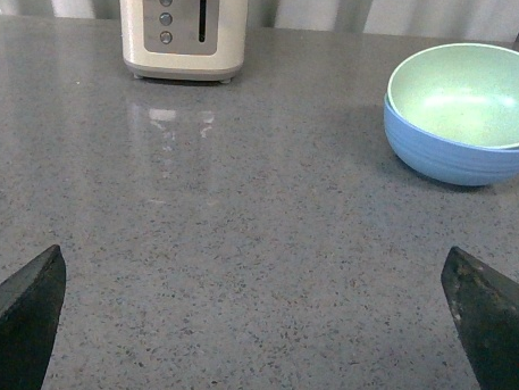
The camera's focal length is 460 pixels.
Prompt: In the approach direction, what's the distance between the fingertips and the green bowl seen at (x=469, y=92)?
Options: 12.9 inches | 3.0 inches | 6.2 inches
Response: 12.9 inches

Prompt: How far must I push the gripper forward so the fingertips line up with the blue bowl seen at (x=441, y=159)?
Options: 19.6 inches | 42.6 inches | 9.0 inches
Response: 9.0 inches

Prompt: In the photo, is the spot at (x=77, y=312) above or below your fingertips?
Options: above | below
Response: below

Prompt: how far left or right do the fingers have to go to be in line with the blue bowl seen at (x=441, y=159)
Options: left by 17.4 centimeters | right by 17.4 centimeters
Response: right by 17.4 centimeters

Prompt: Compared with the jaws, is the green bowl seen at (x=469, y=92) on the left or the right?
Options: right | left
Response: right

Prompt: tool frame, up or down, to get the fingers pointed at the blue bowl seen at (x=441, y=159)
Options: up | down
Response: down

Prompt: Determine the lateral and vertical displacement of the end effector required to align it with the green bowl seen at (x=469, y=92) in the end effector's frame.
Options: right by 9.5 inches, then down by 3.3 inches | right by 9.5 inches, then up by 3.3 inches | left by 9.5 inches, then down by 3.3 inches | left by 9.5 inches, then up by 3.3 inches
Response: right by 9.5 inches, then down by 3.3 inches

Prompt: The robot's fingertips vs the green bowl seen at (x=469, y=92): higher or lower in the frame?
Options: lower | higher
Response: lower

